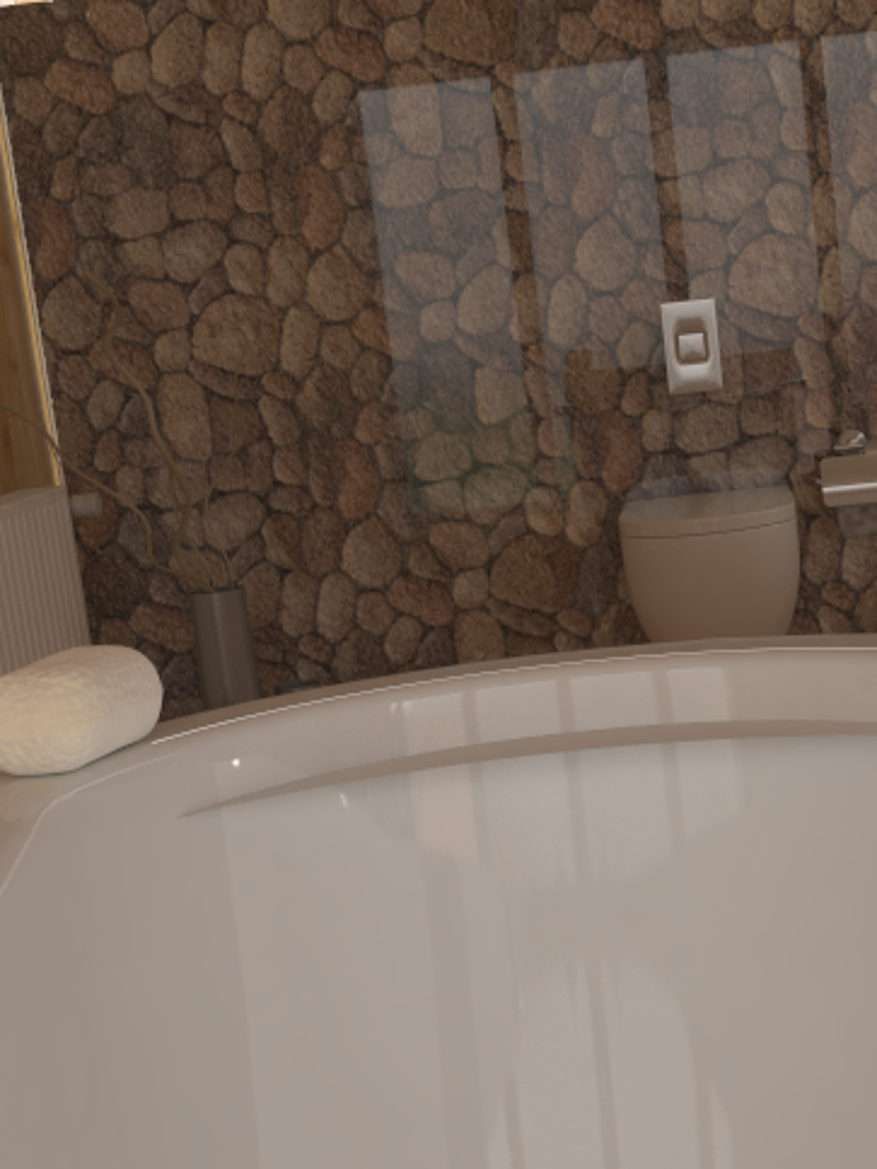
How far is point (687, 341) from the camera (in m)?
4.695
